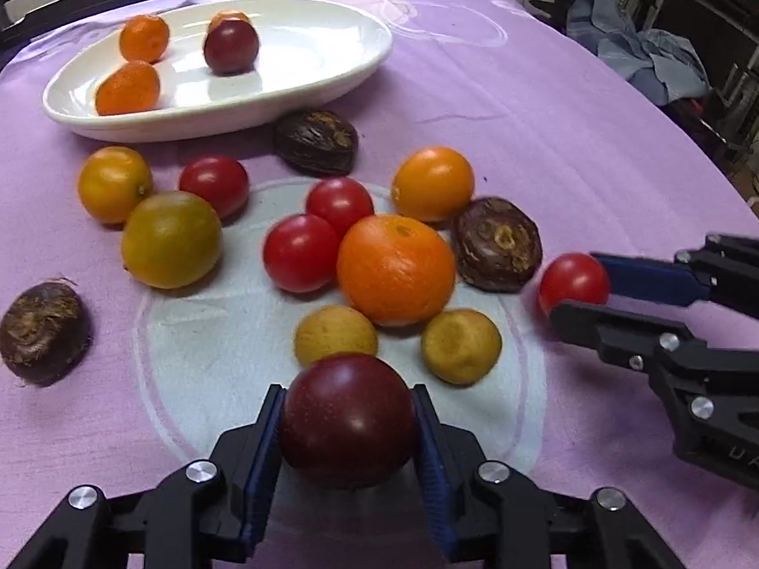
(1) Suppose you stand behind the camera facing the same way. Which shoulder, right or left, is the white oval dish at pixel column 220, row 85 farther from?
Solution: right
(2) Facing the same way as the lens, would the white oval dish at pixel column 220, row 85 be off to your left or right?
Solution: left
